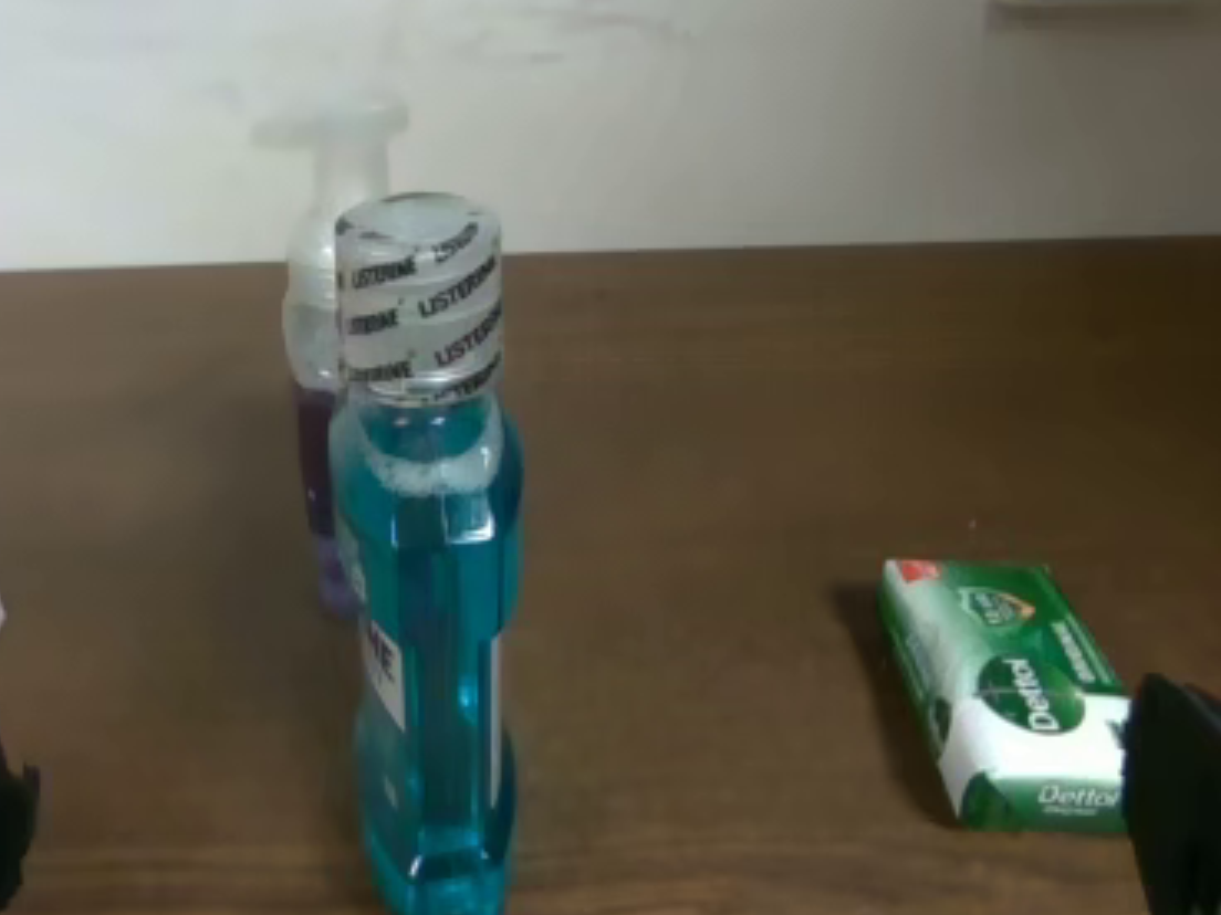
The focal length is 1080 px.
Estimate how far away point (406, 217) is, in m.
0.203
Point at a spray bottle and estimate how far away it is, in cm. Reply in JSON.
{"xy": [350, 124], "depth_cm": 59.3}
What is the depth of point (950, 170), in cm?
65.1
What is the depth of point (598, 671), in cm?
34.1
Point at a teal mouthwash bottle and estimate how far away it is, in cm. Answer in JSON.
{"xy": [423, 435], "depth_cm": 20.4}
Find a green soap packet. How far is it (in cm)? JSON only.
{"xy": [1020, 697], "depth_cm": 28.9}
